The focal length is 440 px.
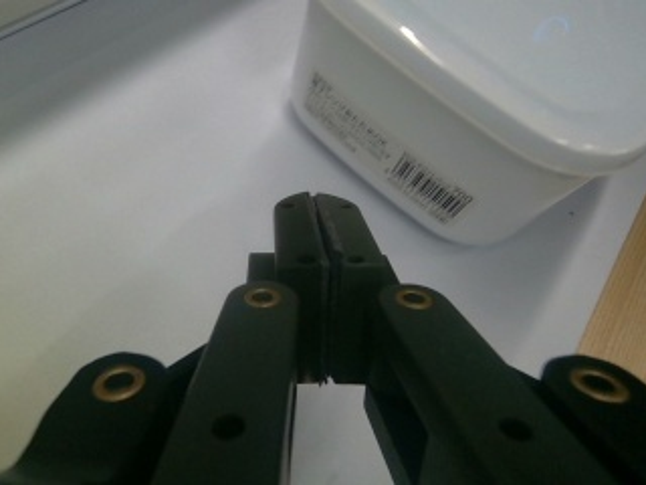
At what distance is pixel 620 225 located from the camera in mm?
203

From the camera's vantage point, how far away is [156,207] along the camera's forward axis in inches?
5.79

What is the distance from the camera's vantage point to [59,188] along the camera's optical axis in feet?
0.460

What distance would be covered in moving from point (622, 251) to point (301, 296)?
200mm

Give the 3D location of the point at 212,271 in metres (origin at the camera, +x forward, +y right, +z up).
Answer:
(0.142, -0.036, -0.010)

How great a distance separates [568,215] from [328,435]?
5.60 inches

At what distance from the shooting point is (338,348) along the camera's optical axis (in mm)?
85

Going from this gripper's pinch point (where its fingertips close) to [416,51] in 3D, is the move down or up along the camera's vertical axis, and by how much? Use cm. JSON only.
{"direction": "up", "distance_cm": 5.3}

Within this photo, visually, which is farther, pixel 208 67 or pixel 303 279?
pixel 208 67

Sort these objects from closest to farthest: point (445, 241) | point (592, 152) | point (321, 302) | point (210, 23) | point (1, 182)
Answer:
1. point (321, 302)
2. point (592, 152)
3. point (1, 182)
4. point (445, 241)
5. point (210, 23)

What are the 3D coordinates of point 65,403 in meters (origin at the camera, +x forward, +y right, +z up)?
(0.053, -0.033, -0.021)

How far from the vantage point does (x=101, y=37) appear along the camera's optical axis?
17.6cm

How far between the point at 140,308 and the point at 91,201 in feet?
0.139

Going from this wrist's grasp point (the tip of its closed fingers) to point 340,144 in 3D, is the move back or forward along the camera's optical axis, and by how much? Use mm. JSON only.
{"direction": "forward", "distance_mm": 56}

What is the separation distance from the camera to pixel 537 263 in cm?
18.0

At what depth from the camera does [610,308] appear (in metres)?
0.204

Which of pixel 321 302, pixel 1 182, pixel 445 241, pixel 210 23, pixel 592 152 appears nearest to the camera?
pixel 321 302

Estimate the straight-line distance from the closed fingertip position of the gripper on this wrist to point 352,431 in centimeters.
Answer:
5.7

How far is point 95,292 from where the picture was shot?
12.8 centimetres

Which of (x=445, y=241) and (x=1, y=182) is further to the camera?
(x=445, y=241)

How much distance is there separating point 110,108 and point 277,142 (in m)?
0.066

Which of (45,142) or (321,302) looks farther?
(45,142)

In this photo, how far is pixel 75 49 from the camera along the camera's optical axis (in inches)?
6.67

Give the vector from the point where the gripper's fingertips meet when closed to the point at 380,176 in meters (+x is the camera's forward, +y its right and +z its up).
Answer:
(0.053, 0.021, 0.026)

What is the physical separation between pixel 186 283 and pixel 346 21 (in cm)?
9.2

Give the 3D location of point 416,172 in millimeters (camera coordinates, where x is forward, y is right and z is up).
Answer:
(153, 31, 24)

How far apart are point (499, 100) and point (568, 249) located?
0.098 meters
